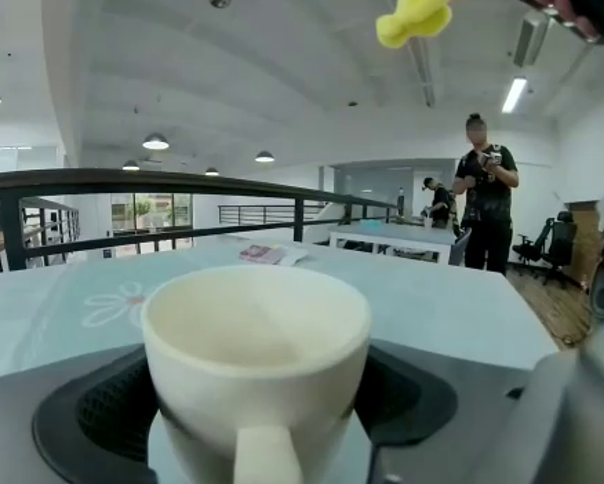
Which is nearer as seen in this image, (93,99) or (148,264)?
(148,264)

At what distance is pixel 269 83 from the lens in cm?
368.9

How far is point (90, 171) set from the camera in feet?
1.327

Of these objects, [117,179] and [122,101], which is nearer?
[117,179]

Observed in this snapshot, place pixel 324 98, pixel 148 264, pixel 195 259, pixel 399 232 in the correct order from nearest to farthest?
pixel 148 264 < pixel 195 259 < pixel 399 232 < pixel 324 98

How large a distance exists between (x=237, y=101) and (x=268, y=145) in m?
1.880

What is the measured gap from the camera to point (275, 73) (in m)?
3.384

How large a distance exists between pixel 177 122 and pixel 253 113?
2007 mm

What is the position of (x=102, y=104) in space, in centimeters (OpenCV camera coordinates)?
(-410.2, -309.9, 266.3)

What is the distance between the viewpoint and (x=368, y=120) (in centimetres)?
487.8

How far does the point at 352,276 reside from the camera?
0.420 metres

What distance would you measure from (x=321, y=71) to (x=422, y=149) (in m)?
2.931

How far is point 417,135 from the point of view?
14.877ft

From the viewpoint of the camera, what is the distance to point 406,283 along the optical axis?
0.388 metres

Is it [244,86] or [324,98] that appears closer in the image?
[244,86]

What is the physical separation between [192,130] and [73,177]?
230.64 inches

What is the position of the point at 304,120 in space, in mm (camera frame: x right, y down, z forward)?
(163, -3423, 5439)

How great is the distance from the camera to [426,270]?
0.472 metres

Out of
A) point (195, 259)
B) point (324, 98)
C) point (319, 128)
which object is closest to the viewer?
point (195, 259)

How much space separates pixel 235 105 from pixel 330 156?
9.199 feet

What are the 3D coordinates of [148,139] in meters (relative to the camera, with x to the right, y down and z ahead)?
(-2.684, -1.901, 2.855)

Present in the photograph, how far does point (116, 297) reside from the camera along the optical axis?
227 millimetres

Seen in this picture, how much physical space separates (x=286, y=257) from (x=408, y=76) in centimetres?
495.5
